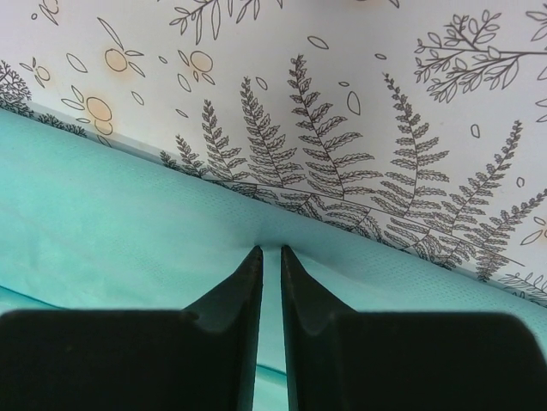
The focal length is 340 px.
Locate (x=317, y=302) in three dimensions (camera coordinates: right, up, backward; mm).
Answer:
(11, -24, -85)

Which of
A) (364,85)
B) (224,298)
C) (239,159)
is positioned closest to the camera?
(224,298)

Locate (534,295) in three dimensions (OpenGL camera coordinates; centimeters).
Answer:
(11.1, -3.8, -14.1)

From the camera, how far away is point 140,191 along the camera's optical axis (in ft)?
0.51

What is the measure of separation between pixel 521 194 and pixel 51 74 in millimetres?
183

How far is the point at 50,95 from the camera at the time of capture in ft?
0.46

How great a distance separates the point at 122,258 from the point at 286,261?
108 millimetres

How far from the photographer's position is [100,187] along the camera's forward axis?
0.16 meters

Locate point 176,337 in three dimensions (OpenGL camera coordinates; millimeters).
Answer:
(-11, -15, -38)

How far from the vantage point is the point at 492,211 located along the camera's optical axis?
0.404 ft

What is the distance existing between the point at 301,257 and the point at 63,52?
12.7 centimetres

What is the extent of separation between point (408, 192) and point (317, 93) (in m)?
0.05

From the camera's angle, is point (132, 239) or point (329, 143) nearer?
point (329, 143)

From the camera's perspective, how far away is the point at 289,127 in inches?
4.84

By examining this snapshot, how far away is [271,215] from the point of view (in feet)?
0.48

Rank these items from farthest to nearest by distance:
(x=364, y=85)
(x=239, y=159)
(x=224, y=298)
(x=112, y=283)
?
(x=112, y=283)
(x=239, y=159)
(x=364, y=85)
(x=224, y=298)

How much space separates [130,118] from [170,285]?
3.83 inches

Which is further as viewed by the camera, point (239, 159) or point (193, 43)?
point (239, 159)

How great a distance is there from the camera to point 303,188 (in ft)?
0.45

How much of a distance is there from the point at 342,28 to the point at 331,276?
10.5 cm

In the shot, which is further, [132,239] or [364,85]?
[132,239]

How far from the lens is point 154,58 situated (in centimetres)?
11.9

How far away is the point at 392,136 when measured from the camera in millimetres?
116
